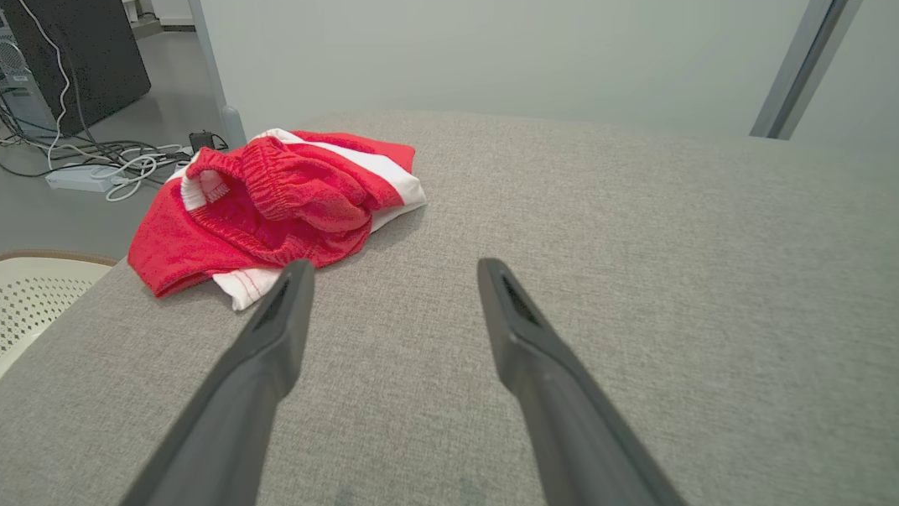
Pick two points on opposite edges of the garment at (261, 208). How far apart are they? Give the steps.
Real span ≈ 17.4 cm
Endpoints: (136, 272), (392, 143)
Span in the image = sqrt((392 - 136)^2 + (272 - 143)^2) = 287 px
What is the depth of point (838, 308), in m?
0.203
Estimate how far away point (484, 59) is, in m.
0.685
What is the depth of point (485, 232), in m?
0.267
